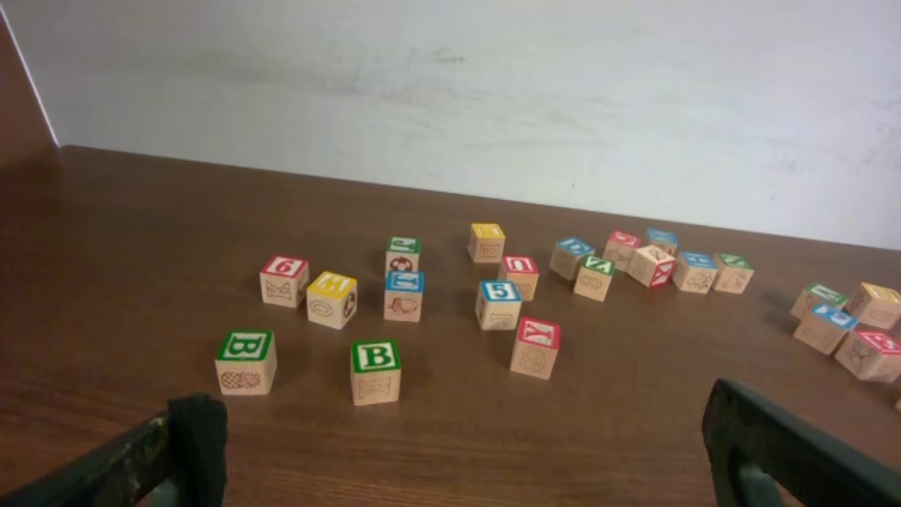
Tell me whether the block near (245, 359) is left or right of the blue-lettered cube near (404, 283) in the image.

left

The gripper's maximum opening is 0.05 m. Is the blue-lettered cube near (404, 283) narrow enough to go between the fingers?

yes

